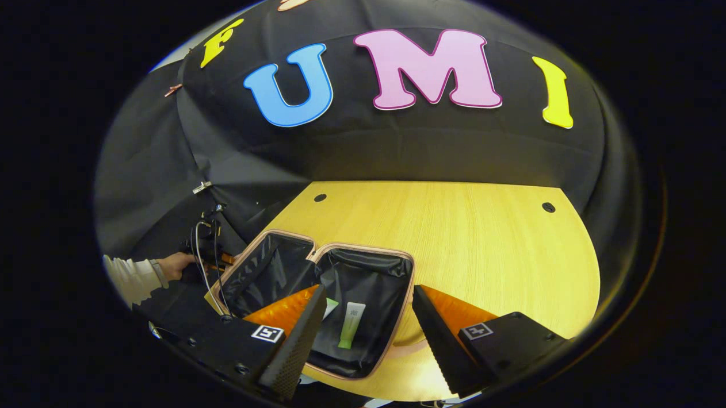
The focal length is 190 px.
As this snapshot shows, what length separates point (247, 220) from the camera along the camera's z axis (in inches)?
31.05

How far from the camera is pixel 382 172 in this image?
0.69 metres

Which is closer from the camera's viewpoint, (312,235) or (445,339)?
(445,339)

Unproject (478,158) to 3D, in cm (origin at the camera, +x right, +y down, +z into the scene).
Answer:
(38.7, -17.7, 51.0)

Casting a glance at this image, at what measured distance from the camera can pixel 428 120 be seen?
471mm

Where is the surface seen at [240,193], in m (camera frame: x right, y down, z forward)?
(-0.577, -0.058, 0.729)

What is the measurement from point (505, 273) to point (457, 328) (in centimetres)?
38.3

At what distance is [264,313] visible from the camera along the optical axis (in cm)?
8.6

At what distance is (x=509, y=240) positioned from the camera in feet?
1.22

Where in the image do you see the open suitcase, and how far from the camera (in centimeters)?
[361, 251], 33.9 centimeters

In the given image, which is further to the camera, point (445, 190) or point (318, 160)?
point (318, 160)

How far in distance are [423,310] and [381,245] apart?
371 mm

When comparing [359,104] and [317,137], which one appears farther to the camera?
[317,137]

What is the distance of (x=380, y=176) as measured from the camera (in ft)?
2.33

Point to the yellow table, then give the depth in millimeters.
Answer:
[483,243], 395 millimeters

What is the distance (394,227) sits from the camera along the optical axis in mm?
523

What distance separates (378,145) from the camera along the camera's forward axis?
59.2 centimetres

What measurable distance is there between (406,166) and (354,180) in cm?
23.5

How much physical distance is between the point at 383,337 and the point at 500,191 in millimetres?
639
